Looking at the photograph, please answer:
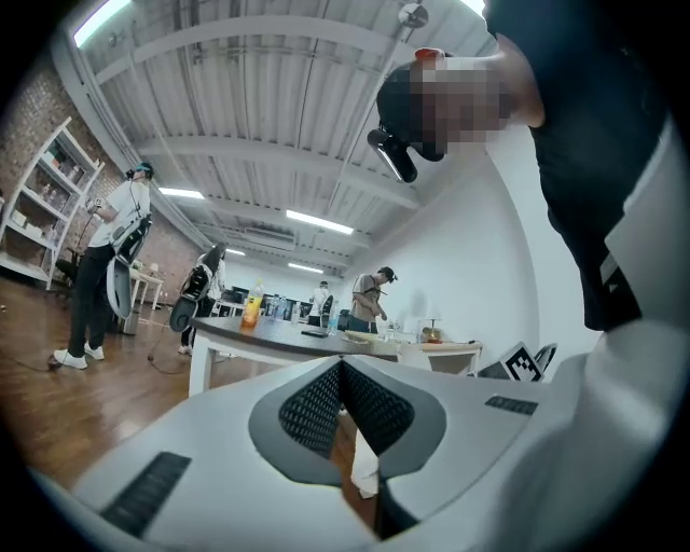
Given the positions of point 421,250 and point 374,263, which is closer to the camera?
point 421,250

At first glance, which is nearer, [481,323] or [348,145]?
[481,323]

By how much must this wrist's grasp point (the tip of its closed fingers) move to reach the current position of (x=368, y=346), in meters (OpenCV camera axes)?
(0.113, 0.292, 0.604)

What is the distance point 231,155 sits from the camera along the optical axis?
6.012 ft

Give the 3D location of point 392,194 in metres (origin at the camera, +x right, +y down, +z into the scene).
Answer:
(0.786, -1.213, 2.314)

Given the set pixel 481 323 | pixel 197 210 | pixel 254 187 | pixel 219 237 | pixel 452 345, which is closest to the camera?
pixel 452 345

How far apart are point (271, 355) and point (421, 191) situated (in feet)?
9.837

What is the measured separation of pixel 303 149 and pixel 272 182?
3.585ft

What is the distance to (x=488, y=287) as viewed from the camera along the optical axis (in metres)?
1.268

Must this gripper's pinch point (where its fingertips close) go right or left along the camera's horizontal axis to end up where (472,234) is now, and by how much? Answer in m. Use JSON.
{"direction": "right", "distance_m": 1.484}

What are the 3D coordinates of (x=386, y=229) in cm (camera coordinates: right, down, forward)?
(99.7, -98.4, 351.8)

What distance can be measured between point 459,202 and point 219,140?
362.0 centimetres

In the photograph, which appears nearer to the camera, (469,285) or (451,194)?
(469,285)

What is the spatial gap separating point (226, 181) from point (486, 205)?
175.64 inches

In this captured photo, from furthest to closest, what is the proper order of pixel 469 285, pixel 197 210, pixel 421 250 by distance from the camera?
pixel 197 210 → pixel 421 250 → pixel 469 285

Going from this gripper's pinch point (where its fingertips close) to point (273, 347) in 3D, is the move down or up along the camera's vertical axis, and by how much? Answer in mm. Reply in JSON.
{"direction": "down", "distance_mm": 186}

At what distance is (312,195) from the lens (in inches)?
122.16

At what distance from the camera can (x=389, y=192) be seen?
2.293 metres

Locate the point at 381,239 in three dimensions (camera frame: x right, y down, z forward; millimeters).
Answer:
(909, -769, 3695)

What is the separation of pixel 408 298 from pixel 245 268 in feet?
17.507

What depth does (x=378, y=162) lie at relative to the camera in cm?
214.9

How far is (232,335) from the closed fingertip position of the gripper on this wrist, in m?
0.504

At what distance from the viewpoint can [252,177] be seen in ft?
8.789

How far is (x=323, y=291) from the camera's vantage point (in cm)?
358.7

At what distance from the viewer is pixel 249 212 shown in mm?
3486

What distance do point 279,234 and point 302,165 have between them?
2.841 meters

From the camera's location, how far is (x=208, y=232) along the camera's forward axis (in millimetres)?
4555
